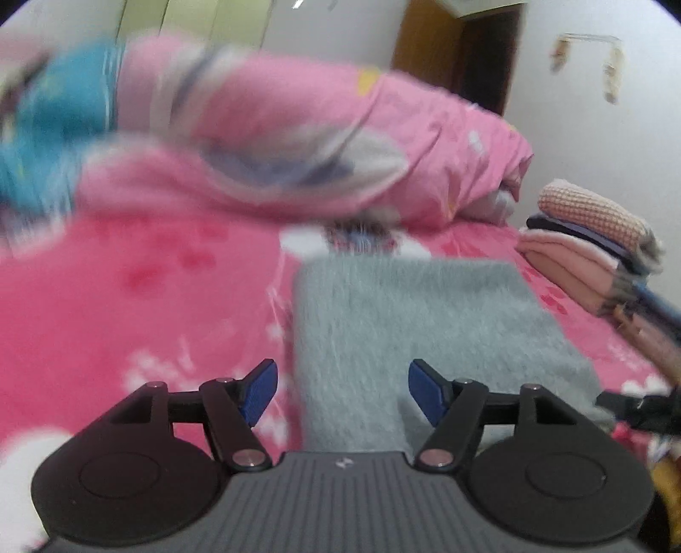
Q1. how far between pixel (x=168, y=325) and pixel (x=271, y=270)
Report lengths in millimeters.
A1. ~152mm

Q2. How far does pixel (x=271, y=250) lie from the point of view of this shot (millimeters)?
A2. ~413mm

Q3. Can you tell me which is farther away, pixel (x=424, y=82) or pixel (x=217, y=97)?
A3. pixel (x=424, y=82)

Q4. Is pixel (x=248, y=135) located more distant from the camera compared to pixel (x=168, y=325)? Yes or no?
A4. yes

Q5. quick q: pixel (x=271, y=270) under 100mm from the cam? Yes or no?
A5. no

